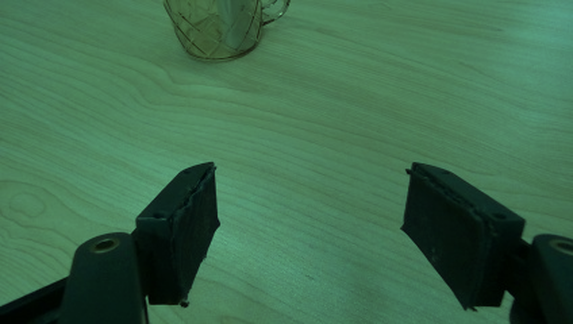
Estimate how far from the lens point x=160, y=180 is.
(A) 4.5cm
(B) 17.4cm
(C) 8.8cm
(B)
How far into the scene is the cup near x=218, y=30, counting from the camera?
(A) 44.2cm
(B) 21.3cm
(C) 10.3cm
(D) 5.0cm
(B)
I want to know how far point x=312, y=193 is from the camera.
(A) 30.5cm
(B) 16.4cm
(B)
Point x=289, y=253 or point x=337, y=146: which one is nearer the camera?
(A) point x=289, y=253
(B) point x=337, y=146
(A)
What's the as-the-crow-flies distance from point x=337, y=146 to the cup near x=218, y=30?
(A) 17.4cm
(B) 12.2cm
(B)
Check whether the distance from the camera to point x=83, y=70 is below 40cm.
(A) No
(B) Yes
(B)
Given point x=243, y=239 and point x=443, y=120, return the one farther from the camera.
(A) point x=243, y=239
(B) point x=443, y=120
(B)
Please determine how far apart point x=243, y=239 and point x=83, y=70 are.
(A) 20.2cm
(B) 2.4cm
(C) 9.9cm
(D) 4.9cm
(A)
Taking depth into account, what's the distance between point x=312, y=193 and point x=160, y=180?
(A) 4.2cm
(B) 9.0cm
(B)
